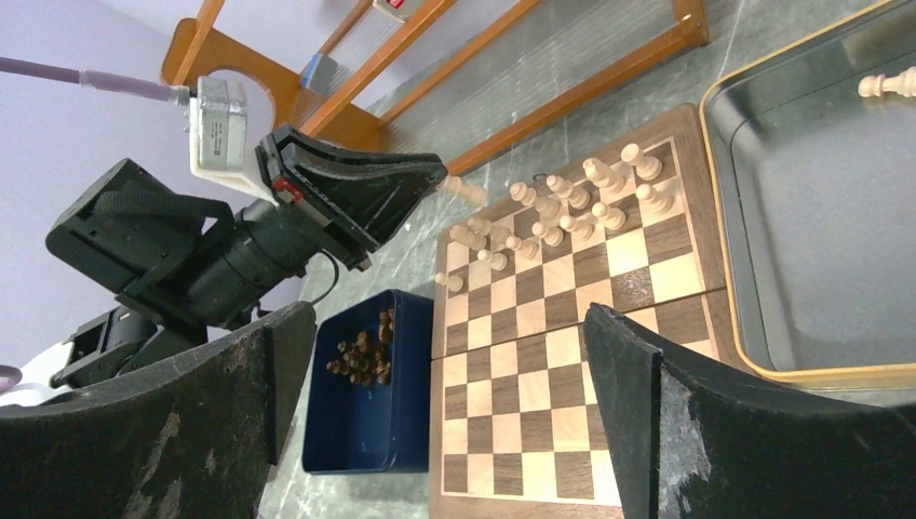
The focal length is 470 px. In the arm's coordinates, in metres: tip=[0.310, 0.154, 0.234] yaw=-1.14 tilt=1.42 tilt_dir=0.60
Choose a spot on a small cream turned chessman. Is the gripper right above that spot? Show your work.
Small cream turned chessman: pixel (647, 164)
Spot straight below the gripper: (708, 397)
Gap right in the picture ≈ -0.001 m
Gap up in the picture ≈ 0.161 m
Picture right, in the arm's axes = (cos(yaw), sin(yaw)) = (cos(-1.14), sin(-1.14)) = (0.418, -0.909)
Picture up, in the arm's axes = (-sin(yaw), cos(yaw)) = (0.909, 0.418)
Move = gap right × picture right + gap up × picture up = -0.001 × (0.418, -0.909) + 0.161 × (0.909, 0.418) = (0.146, 0.068) m
New position = tip + move = (0.310, 0.154) + (0.146, 0.068) = (0.456, 0.222) m
Distance to move = √(0.146² + 0.068²) = 0.161 m
Lined up (within 0.02 m)? 0.161 ≥ 0.02, so no
